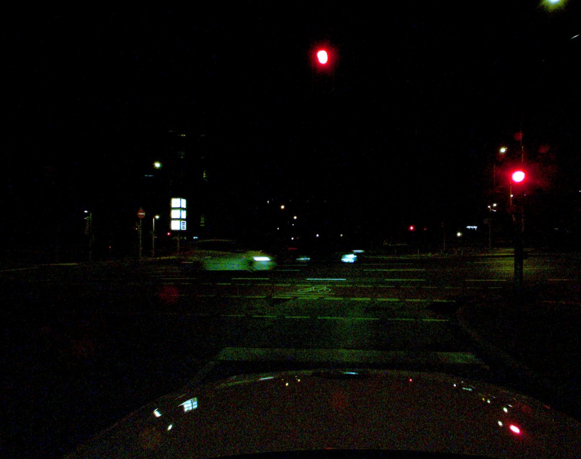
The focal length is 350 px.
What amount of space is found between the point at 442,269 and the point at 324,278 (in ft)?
21.1

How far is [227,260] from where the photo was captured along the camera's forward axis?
52.8ft

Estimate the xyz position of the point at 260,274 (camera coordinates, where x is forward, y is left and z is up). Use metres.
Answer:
(15.53, 1.25, -1.95)

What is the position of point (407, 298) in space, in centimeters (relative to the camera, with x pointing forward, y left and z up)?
(887, -307, -177)

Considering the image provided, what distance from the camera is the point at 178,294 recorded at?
10109mm

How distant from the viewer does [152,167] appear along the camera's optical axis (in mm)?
63875

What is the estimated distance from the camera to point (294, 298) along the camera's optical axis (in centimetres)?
918

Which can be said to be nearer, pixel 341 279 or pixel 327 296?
pixel 327 296

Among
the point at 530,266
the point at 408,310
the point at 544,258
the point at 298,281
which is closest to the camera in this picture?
the point at 408,310

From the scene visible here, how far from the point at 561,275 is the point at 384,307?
975 cm

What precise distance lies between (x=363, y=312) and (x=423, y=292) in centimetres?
341

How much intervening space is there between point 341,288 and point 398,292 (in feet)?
5.90

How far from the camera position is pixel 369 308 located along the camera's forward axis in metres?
7.72

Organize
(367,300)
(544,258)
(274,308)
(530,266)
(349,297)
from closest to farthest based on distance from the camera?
1. (274,308)
2. (367,300)
3. (349,297)
4. (530,266)
5. (544,258)

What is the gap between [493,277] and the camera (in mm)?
12751

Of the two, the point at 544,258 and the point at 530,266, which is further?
the point at 544,258

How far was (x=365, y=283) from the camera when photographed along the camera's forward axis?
11.9 m

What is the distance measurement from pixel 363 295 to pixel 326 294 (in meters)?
1.05

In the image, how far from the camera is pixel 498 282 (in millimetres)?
11549

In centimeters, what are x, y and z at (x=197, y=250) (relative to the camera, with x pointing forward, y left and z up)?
(1641, 407, -96)

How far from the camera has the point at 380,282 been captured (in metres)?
12.2

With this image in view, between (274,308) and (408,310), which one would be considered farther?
(274,308)

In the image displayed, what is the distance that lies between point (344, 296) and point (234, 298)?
2.87 metres
